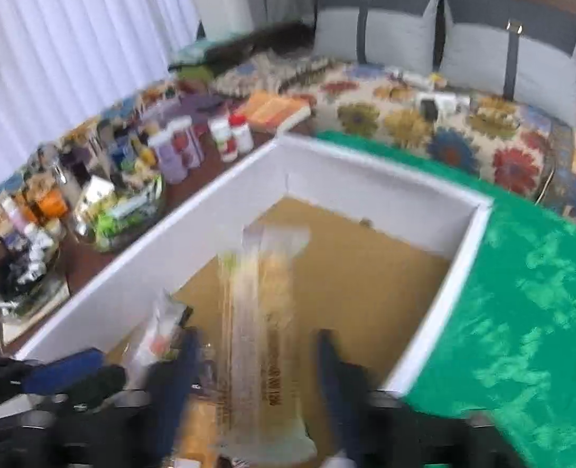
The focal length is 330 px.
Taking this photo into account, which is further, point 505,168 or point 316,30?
point 316,30

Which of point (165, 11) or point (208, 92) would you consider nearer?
point (208, 92)

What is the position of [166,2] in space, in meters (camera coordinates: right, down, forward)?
(-0.927, -1.939, 2.042)

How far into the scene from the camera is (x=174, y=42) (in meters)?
2.259

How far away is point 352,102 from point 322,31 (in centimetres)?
57.5

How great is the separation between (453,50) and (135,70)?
2.217 meters

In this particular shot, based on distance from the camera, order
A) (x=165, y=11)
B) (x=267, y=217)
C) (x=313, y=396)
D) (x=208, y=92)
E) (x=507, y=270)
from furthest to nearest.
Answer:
(x=165, y=11) → (x=208, y=92) → (x=267, y=217) → (x=507, y=270) → (x=313, y=396)

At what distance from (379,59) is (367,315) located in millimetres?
1151

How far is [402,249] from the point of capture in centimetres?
40.8

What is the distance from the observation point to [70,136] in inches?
37.69

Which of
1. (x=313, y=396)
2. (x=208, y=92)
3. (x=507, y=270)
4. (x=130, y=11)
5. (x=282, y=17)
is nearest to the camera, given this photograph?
(x=313, y=396)

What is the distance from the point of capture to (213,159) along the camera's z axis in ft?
2.608

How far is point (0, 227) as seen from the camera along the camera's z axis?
64.4 cm

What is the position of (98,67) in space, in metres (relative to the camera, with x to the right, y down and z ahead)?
(-1.351, -1.263, 1.871)

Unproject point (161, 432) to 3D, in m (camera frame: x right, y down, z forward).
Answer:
(-0.032, 0.052, 0.068)

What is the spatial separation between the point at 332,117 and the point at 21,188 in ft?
3.308

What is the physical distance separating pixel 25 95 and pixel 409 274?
2436mm

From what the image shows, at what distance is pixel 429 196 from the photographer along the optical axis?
36.3 cm

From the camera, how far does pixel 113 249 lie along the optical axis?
57.8 cm

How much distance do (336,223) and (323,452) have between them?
0.302m

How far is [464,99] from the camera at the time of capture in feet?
2.844

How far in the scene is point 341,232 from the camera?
1.465ft

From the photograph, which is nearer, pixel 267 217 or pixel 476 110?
pixel 267 217
